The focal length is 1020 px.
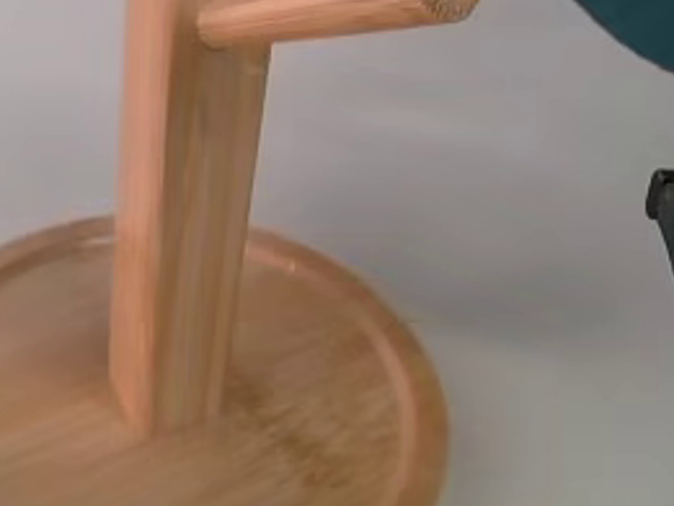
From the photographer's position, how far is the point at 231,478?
220mm

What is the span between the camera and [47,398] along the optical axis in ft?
0.745

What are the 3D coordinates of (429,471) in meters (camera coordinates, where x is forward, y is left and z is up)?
(0.230, -0.019, -0.046)

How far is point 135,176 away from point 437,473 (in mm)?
95

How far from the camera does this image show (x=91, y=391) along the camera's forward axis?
0.757ft

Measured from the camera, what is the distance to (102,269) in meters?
0.262

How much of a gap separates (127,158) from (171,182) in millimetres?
10

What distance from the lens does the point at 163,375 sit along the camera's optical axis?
0.214 metres

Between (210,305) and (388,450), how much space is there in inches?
2.18

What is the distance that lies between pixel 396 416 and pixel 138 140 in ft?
0.315

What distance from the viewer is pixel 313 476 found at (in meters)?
0.224

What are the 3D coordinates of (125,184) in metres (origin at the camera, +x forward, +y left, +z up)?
(0.189, 0.040, 0.013)

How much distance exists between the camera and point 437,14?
11.3cm

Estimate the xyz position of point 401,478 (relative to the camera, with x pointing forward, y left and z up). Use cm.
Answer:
(22.7, -1.3, -4.7)

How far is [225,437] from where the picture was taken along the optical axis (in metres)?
0.228

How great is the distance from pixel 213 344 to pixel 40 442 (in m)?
0.043

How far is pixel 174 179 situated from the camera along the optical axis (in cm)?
18.3

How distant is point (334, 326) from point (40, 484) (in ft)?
0.272
